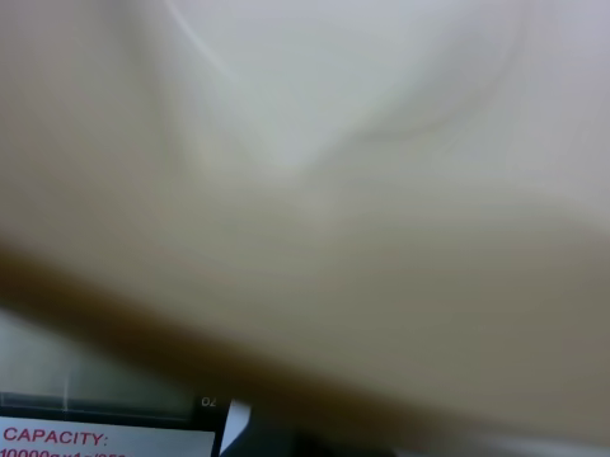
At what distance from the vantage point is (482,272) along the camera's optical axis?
0.391 feet

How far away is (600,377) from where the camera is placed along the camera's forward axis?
0.13 m

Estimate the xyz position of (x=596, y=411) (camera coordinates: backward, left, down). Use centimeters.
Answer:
(-12.9, -9.5, 6.0)

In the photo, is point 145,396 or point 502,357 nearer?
point 145,396

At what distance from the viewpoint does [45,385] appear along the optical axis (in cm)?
9.1

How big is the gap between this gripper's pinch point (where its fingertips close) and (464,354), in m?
0.05

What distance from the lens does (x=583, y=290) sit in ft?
0.43

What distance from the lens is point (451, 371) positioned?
115 mm

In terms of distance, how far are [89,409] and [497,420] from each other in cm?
10.8

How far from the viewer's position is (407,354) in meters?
0.11

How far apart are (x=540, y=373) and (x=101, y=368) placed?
0.12 meters

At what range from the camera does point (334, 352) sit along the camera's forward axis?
0.345 ft

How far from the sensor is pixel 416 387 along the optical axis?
0.367 feet

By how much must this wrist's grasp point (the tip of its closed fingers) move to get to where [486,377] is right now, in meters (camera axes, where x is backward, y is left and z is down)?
(-0.023, -0.051, 0.010)

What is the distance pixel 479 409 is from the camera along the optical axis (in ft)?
0.38

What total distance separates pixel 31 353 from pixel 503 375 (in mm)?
123

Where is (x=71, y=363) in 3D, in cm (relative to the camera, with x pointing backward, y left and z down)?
(-9.1, 5.1, 3.0)

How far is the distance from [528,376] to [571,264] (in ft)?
0.13

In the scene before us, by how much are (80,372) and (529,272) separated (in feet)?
0.41

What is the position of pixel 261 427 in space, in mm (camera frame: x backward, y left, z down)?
(-63, 7, 30)

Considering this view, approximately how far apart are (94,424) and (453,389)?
0.09 m

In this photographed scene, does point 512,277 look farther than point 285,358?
Yes

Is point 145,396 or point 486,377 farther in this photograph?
point 486,377

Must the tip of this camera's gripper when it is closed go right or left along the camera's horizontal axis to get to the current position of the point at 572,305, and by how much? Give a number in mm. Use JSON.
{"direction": "right", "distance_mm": 83}
